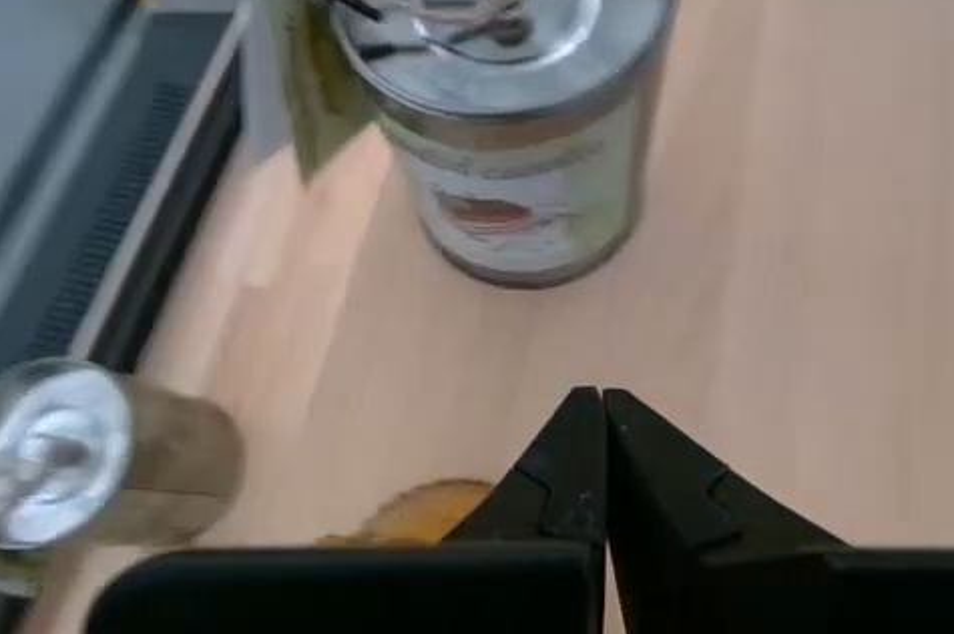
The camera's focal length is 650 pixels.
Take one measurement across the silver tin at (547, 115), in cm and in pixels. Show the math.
True span ≈ 6.3 cm
Endpoints: (378, 115), (651, 115)
Apparent span = 651 − 378 = 273 px
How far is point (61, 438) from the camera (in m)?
0.267
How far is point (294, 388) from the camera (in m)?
0.354
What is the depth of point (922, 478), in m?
0.186
